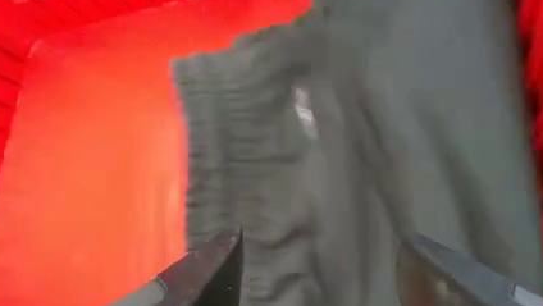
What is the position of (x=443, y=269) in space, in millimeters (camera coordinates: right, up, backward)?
(33, -22, -78)

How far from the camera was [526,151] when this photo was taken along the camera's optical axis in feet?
0.585

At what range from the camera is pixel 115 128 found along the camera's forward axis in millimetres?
296

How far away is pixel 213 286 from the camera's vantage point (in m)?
0.075

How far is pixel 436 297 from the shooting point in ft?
0.260

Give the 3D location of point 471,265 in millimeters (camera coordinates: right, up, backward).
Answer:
(40, -22, -80)

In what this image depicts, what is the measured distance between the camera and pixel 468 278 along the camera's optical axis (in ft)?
0.241

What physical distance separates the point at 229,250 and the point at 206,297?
20 millimetres

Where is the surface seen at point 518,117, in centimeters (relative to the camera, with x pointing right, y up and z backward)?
(10.9, 1.6, -18.3)

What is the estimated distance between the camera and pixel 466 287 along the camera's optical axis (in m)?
0.070

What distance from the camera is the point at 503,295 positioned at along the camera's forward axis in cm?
6.7

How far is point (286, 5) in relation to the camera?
0.930 ft

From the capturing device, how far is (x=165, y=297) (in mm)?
67
